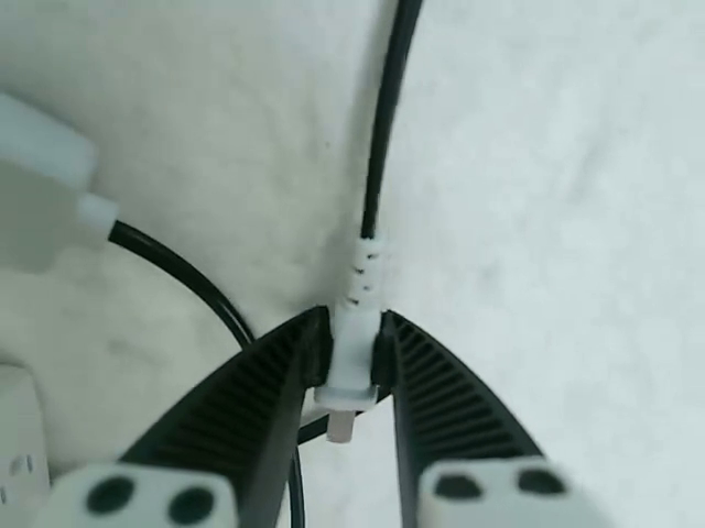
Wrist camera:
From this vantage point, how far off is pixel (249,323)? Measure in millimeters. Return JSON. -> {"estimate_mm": 127}
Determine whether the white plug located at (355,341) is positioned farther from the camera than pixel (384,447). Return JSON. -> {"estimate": false}
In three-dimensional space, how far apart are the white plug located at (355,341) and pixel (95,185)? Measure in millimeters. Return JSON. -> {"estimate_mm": 68}
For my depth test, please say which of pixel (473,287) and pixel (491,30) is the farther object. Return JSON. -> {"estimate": "pixel (473,287)"}
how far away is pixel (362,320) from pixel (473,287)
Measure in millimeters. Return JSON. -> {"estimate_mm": 28}
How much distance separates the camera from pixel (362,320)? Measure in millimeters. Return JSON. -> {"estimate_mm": 121}
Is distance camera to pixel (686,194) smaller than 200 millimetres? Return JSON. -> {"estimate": true}
